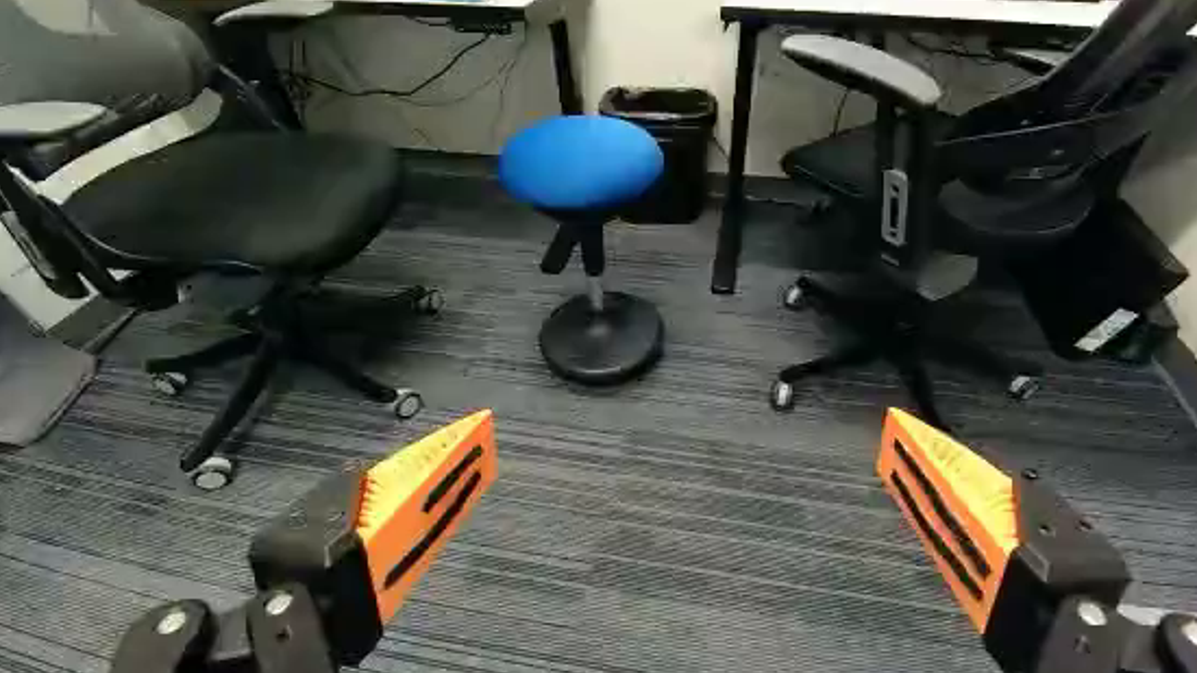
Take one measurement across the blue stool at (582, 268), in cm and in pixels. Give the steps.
True size ≈ 59.9 cm
Edges: (582, 116), (582, 382)
Size in the image = 382 - 116 = 266 px
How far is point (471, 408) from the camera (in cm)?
124.9
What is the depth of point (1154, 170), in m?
1.437
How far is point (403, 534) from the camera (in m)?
0.133
